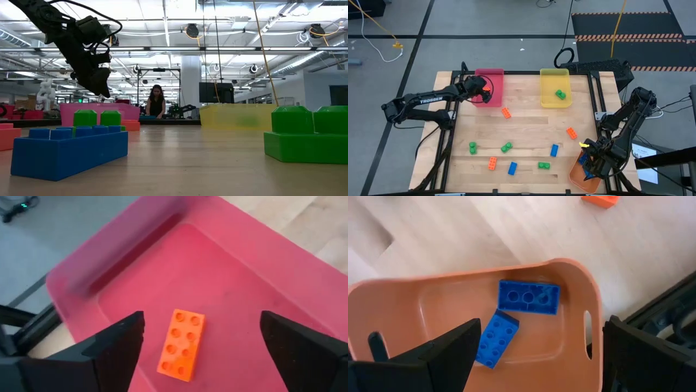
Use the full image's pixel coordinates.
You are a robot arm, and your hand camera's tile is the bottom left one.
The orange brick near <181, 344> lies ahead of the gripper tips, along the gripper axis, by 2 inches.
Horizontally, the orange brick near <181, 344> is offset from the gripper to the left.
